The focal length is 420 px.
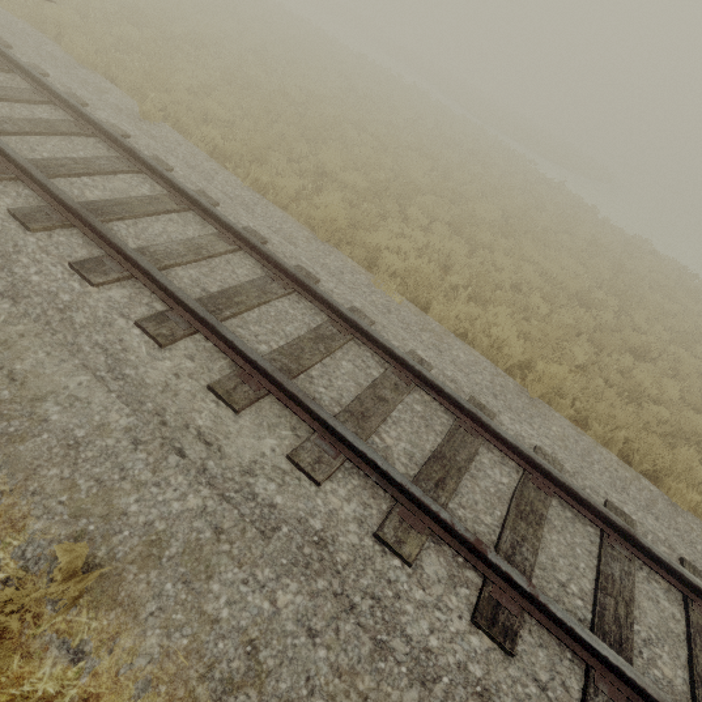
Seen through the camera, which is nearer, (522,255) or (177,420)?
(177,420)

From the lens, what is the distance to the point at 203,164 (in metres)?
7.62

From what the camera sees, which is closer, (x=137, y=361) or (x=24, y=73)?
(x=137, y=361)

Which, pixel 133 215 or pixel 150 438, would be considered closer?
pixel 150 438

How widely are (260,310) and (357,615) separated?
3.33 metres

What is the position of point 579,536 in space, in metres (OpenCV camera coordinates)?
(2.44, 1.98, 4.25)

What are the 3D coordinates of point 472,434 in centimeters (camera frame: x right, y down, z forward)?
(141, 97, 470)

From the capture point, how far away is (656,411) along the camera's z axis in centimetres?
768

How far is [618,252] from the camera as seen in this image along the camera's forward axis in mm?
16824

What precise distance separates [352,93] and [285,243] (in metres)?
15.9

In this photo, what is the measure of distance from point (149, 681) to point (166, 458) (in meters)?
1.49

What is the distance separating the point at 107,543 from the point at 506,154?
25349 mm

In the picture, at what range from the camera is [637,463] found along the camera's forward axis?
636cm

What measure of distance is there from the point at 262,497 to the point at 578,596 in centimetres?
305

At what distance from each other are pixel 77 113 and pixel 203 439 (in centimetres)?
594

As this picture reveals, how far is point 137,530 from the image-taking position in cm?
299

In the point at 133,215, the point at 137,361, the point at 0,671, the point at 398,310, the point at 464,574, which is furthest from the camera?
the point at 398,310

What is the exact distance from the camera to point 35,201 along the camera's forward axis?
16.2 ft

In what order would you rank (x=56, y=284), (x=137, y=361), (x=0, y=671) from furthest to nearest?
(x=56, y=284), (x=137, y=361), (x=0, y=671)

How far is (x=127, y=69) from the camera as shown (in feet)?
33.7

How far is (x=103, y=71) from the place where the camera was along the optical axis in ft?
30.7

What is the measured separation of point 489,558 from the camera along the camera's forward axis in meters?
3.39
